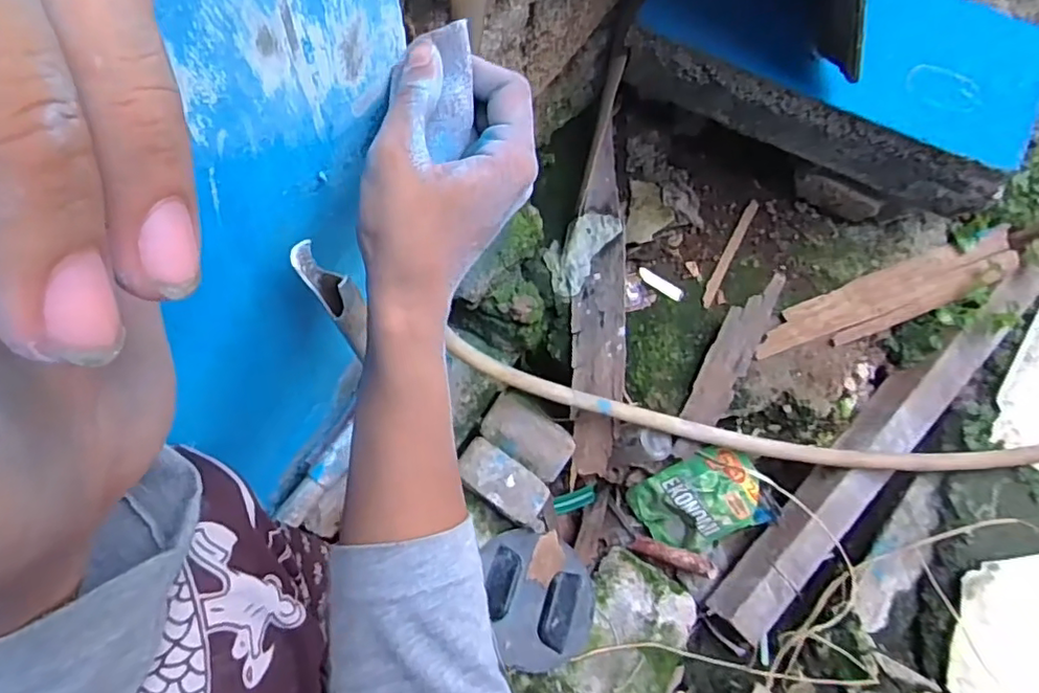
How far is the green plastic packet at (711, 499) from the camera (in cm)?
72.0
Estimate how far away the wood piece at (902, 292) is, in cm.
70.5
